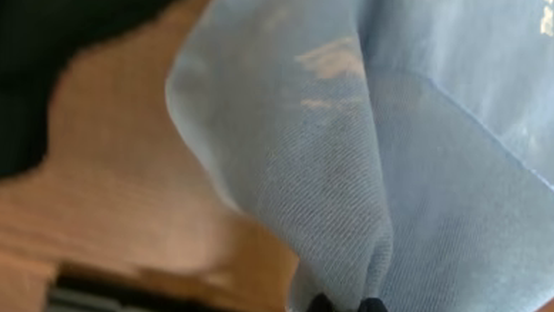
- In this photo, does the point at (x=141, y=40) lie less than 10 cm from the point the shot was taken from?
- No
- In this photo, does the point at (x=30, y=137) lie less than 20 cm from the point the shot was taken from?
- No
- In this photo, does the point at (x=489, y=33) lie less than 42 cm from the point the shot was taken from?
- Yes
